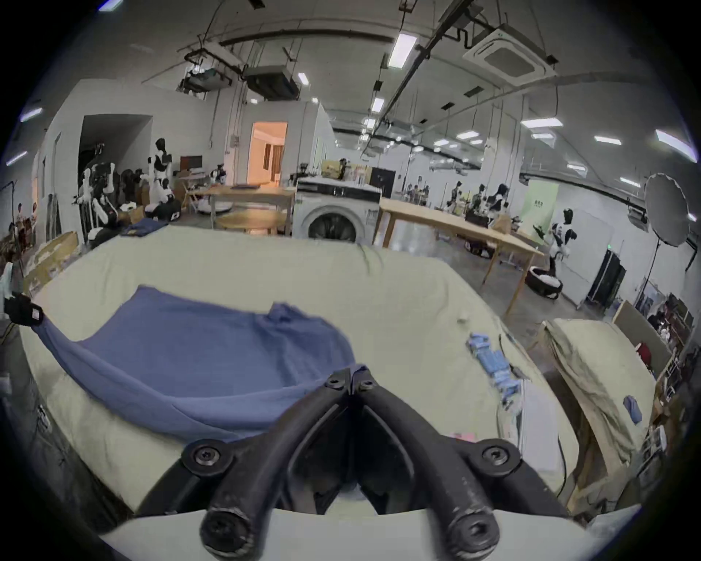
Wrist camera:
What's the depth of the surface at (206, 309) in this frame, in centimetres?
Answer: Roughly 43.1 centimetres.
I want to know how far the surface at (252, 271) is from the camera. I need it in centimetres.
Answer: 65.3 centimetres or so.
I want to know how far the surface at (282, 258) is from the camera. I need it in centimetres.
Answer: I'd say 77.8 centimetres.
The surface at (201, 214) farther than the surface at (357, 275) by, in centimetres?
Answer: Estimated 261.4 centimetres.
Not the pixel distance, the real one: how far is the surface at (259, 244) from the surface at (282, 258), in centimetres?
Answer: About 19.4 centimetres, straight-line.
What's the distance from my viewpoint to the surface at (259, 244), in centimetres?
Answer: Roughly 88.0 centimetres from the viewpoint.
